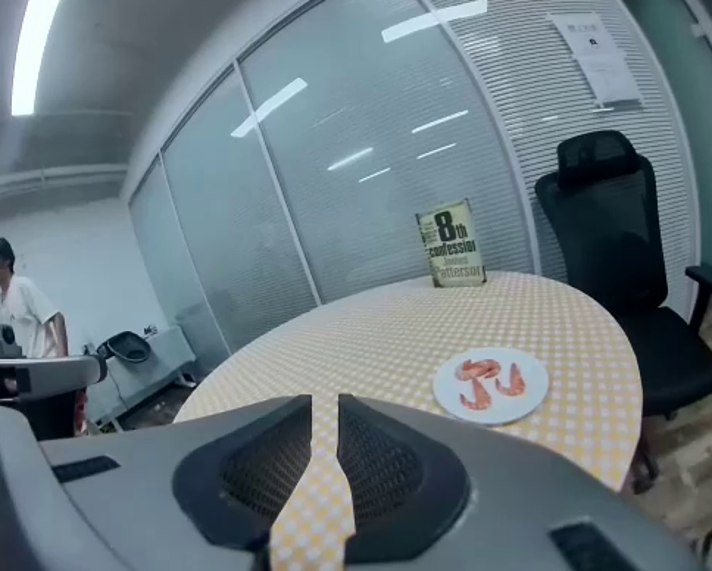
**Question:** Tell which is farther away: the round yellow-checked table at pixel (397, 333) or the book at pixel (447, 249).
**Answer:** The book

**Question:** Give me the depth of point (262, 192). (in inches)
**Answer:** ~44.8 in

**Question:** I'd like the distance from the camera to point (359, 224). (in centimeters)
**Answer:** ~104.0 cm

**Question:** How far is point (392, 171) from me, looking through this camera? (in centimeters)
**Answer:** ~92.2 cm

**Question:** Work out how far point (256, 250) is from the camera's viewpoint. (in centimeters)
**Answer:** ~127.2 cm

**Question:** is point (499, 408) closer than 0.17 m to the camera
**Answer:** Nope

